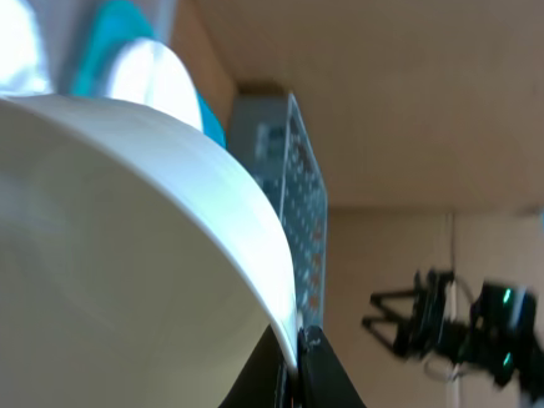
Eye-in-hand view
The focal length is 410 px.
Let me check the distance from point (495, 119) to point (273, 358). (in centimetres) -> 80.3
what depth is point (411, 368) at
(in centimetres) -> 111.9
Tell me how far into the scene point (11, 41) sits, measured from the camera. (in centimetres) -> 23.7
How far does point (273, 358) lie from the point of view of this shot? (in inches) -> 2.9
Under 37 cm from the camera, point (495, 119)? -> no
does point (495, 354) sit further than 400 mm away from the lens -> yes
